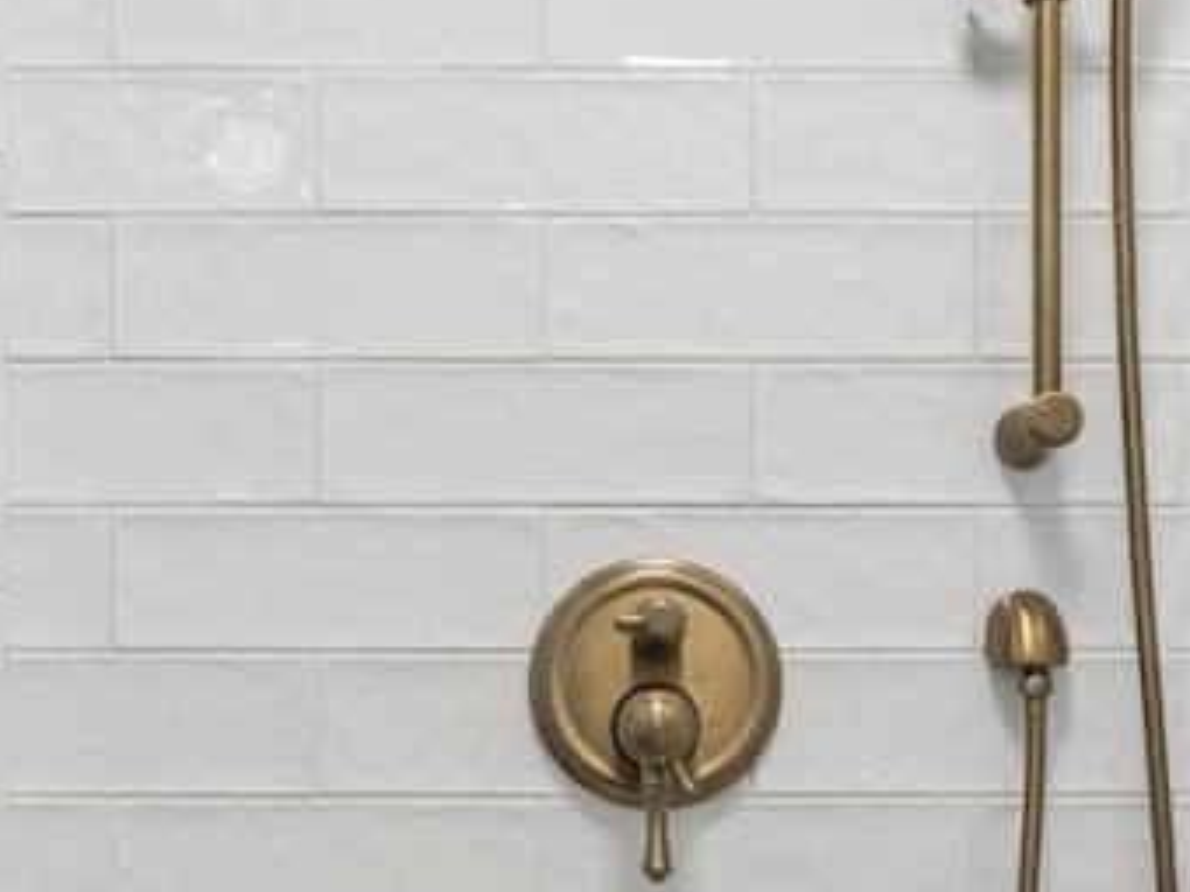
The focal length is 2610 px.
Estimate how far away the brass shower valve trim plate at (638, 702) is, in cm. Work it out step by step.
Endpoints: (574, 585), (736, 786)
Real span ≈ 16.7 cm
Apparent span = √((736 - 574)² + (786 - 585)²) = 258 px
Distance = focal length × real span / apparent span = 2610 × 16.7 / 258 = 168.9 cm
